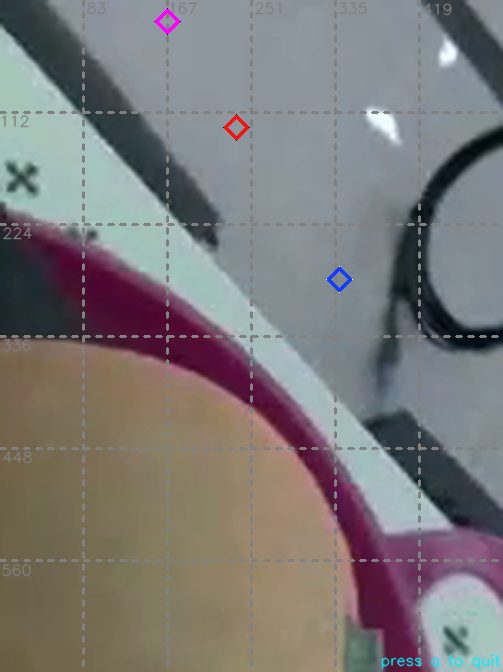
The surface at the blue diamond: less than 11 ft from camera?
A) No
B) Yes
B)
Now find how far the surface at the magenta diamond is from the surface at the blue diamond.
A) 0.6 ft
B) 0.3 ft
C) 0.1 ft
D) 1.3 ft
D)
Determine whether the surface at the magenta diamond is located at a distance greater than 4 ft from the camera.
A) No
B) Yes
B)
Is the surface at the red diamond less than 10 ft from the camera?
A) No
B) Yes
B)
